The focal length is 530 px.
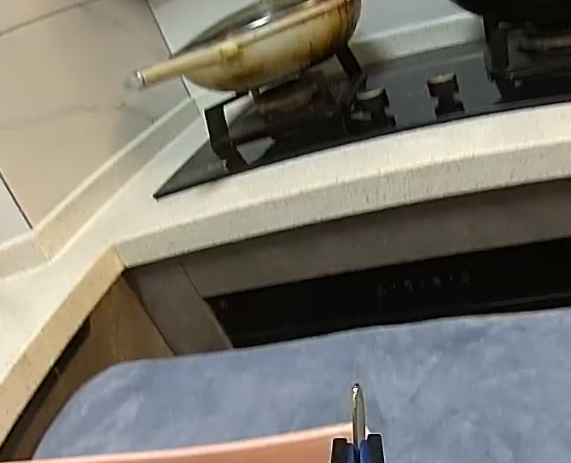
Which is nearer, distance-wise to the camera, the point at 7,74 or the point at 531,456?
the point at 531,456

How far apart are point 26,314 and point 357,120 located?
49.2 cm

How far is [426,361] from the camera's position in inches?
14.15

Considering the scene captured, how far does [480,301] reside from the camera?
0.59 metres

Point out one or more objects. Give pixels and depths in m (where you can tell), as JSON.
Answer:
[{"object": "thin metallic utensil", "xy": [357, 408]}, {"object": "black hob", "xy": [440, 92], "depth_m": 0.611}]

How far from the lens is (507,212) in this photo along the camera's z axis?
51.9 centimetres

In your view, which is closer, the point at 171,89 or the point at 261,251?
the point at 261,251

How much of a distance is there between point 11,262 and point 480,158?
689 mm

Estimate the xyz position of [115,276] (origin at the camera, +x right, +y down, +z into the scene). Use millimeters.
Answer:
(-226, 53, 679)

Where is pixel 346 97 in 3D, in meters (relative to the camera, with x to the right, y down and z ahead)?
(0.089, -0.207, 0.792)

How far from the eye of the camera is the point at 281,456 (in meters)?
0.16

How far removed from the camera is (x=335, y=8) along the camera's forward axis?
2.297ft

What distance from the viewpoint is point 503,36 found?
663 millimetres

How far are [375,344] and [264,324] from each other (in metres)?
0.33

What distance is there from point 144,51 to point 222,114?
0.37 metres

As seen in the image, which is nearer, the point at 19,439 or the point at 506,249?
the point at 19,439

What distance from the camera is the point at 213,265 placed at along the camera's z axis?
0.67 metres

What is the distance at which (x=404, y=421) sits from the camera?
0.32 meters
